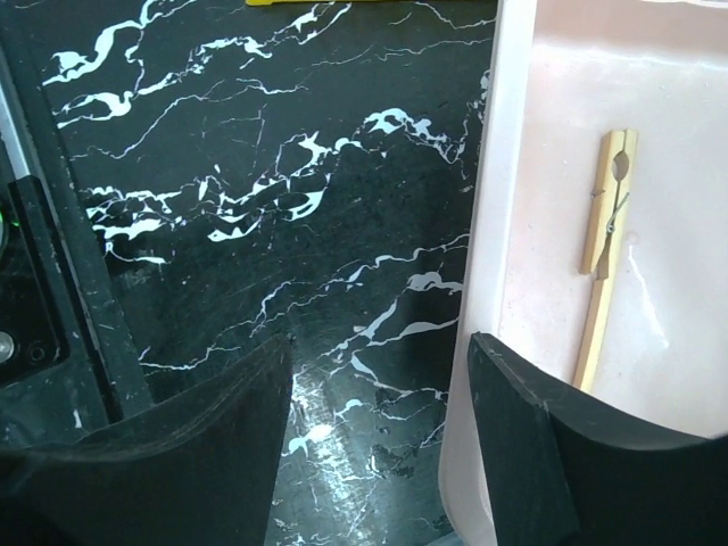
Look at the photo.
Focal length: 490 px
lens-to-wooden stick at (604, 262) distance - 11 inches.
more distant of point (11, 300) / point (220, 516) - Point (11, 300).
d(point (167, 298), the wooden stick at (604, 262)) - 11 inches.
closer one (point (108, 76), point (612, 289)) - Point (612, 289).
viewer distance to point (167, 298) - 13 inches.
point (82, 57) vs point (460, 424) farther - Point (82, 57).
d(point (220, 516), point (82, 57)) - 14 inches.
